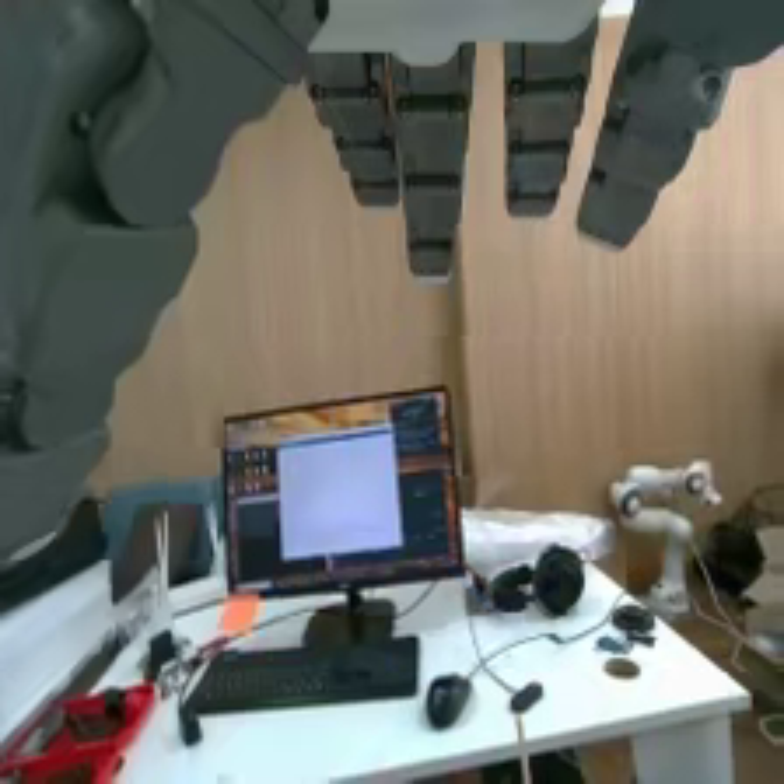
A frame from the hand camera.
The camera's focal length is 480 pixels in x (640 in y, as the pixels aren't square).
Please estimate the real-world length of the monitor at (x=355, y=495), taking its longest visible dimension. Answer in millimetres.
523
